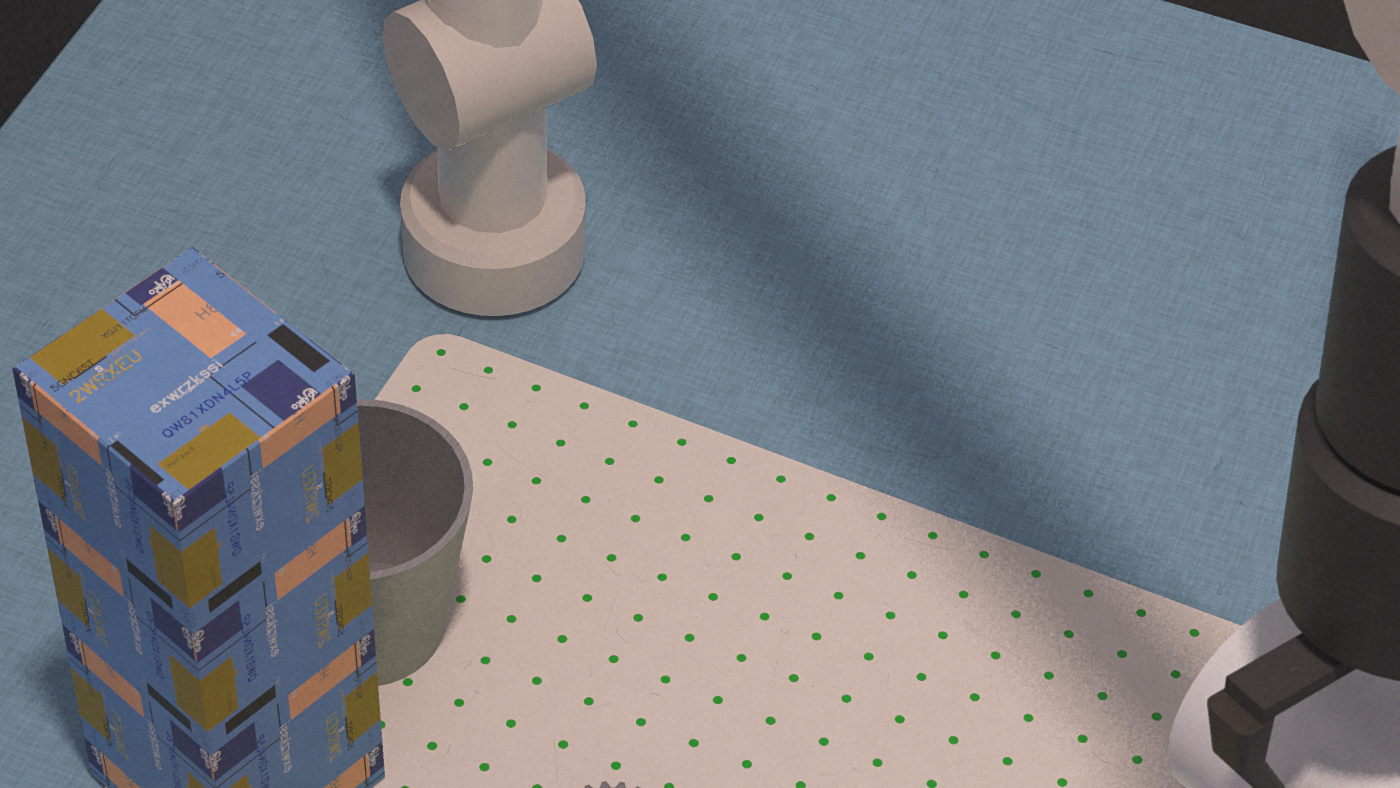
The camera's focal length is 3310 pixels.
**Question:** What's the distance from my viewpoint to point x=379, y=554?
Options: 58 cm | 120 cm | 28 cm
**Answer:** 120 cm

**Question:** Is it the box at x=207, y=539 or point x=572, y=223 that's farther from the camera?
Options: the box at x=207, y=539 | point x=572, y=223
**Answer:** point x=572, y=223

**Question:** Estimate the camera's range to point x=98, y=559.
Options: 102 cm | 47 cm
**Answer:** 102 cm

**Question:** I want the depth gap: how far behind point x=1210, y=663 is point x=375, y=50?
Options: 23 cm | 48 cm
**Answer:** 48 cm

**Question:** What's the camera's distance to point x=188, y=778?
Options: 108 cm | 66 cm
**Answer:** 108 cm

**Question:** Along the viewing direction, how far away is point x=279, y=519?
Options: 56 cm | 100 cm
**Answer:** 100 cm

